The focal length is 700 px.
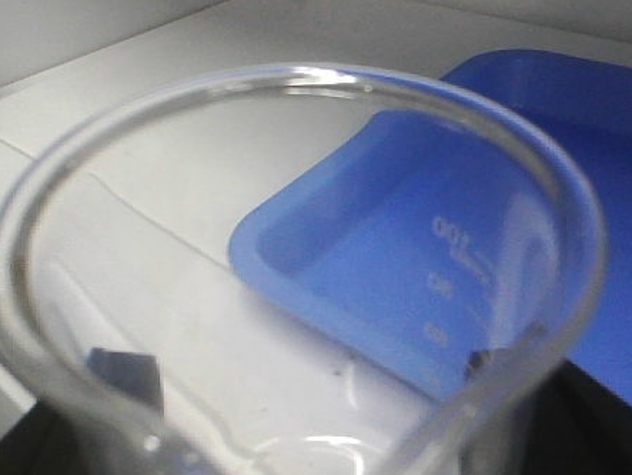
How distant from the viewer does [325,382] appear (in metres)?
0.289

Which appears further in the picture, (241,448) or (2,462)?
(241,448)

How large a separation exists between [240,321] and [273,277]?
3.4 centimetres

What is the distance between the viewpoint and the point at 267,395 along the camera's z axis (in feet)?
0.937

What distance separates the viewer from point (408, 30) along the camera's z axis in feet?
1.864

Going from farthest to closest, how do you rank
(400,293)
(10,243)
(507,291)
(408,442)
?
(10,243) → (400,293) → (408,442) → (507,291)

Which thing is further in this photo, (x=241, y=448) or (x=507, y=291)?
(x=241, y=448)

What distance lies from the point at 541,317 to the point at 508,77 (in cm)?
35.2

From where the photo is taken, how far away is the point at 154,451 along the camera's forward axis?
3.37 inches

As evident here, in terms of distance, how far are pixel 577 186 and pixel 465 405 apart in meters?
0.064

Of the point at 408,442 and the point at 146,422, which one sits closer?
the point at 146,422

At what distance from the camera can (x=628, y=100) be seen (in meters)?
0.400

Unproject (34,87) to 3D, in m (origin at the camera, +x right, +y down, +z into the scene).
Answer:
(-0.212, -0.113, 0.528)

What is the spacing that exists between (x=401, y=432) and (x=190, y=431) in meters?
0.079

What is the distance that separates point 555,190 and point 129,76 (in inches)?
18.57

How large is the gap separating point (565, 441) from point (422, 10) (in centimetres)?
56.2

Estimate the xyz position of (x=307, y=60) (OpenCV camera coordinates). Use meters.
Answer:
(-0.007, -0.137, 0.538)

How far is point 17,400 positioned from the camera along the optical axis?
39.7 centimetres

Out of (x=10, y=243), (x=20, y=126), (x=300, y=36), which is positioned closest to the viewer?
(x=10, y=243)

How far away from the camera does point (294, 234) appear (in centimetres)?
33.3

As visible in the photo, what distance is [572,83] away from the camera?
414 millimetres

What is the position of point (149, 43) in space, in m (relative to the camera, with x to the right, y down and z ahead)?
(-0.140, -0.163, 0.586)

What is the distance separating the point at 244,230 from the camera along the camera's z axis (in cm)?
31.6
